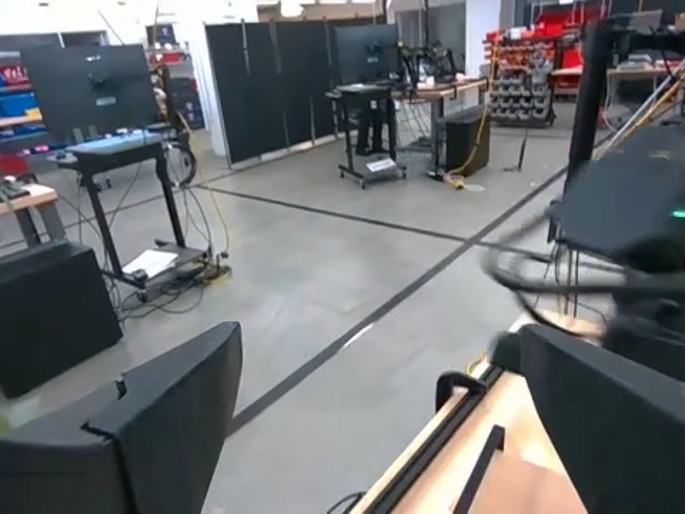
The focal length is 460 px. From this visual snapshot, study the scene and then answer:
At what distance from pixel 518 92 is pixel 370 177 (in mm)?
2282

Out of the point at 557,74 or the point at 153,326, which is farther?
the point at 557,74

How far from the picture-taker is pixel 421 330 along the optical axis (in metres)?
2.359

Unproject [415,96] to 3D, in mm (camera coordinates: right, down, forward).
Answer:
(686, -1501, 4333)

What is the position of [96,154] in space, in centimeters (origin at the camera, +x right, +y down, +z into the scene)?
(-136.9, -56.7, 255.8)

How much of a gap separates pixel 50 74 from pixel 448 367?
2.476 m

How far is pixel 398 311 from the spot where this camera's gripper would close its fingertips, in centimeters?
245.5

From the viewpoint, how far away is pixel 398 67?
177.93 inches

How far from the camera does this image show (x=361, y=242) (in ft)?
11.160

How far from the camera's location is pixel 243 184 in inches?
198.28

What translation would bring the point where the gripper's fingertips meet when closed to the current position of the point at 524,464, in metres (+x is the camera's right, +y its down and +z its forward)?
(0.170, 0.186, 0.344)

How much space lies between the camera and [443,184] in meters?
4.391

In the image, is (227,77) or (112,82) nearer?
(112,82)

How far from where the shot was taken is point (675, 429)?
6.3 cm

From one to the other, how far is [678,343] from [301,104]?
5.925 metres

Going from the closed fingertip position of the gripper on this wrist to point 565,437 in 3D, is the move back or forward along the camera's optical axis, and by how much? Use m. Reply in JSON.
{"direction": "back", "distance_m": 0.020}

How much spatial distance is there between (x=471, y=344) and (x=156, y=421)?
2.273 meters

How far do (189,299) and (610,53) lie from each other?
256.2cm

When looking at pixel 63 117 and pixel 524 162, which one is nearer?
pixel 63 117

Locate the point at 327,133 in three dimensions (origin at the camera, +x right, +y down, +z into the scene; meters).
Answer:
(-0.200, -1.631, 6.135)

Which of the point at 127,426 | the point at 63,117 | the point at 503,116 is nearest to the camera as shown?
the point at 127,426

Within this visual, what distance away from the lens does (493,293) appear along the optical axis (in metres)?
2.596

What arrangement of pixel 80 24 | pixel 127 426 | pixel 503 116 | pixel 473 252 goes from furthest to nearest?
pixel 503 116 → pixel 80 24 → pixel 473 252 → pixel 127 426

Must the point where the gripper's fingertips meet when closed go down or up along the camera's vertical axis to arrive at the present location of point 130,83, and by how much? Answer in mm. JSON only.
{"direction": "up", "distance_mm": 1012}

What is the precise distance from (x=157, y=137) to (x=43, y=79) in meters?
0.616

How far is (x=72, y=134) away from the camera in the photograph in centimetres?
252.7

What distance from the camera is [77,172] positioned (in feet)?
8.623
